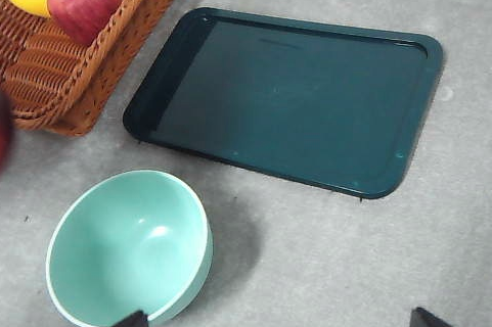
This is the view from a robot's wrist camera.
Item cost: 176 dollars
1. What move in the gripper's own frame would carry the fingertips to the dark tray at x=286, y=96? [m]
Right by 0.007 meters / up by 0.020 meters / forward by 0.321 meters
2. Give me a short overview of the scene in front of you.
I see a flat, dark green tray and an empty mint-green bowl on a grey surface. In the upper left corner there is a brown woven basket holding something red and something yellow that look like fruit. Dark tips, likely my gripper's, show at the bottom edge.
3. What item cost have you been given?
176 dollars
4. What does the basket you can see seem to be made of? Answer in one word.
Wicker
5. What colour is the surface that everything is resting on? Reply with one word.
Grey
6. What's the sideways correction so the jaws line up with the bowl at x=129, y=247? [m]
Left by 0.125 meters
